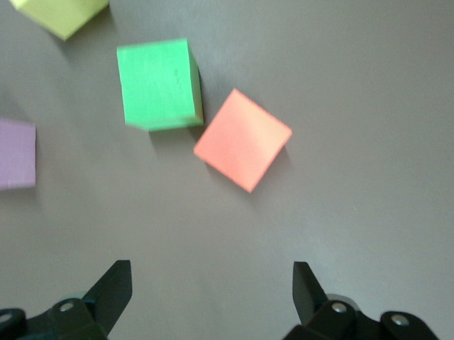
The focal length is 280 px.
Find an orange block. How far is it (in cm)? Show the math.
Position in the image: (242, 139)
Edges: (220, 172), (264, 110)
Span in the image = sqrt((264 - 220)**2 + (172 - 110)**2) = 76 px
Real span ~ 6.4 cm
Distance from the camera = focal length * real span / span in the image = 280 * 6.4 / 76 = 23.6 cm
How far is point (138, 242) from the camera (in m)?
0.30
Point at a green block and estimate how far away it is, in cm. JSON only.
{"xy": [157, 84], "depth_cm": 22.8}
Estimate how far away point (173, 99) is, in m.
0.23
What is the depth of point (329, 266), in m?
0.30
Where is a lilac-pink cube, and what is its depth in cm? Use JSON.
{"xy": [15, 153], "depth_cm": 26.5}
